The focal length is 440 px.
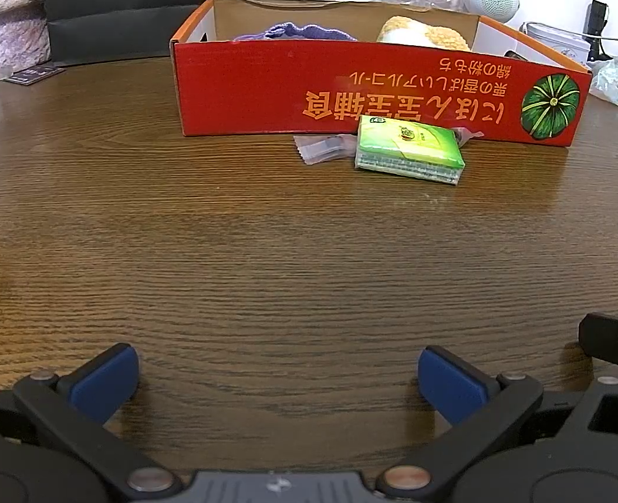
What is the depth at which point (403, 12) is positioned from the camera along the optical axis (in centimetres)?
43.6

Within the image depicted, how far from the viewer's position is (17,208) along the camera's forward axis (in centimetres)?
22.1

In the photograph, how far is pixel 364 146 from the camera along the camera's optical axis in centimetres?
24.8

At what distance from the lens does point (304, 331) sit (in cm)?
16.8

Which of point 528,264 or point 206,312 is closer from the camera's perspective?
point 206,312

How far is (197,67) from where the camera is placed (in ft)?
0.840

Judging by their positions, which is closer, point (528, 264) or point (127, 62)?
point (528, 264)

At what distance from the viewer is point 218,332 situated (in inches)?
6.48

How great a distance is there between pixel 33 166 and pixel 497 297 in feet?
0.980

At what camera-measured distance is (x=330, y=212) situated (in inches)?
9.00

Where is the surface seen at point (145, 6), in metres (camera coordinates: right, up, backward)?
(-0.185, 0.284, -0.427)

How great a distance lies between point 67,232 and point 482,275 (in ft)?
0.685

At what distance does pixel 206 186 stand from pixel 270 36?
0.165 metres

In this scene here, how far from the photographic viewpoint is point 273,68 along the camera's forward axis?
262 millimetres

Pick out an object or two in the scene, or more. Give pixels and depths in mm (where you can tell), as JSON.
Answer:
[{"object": "red cardboard box", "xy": [378, 101], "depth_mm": 285}, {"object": "small clear wrapper", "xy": [323, 148]}, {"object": "purple cloth", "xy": [296, 32]}, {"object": "green tissue pack", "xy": [410, 150], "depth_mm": 247}]

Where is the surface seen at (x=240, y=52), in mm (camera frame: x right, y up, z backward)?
(-41, 124, -252)

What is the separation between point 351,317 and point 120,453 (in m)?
0.120

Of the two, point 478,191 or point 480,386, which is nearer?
point 480,386
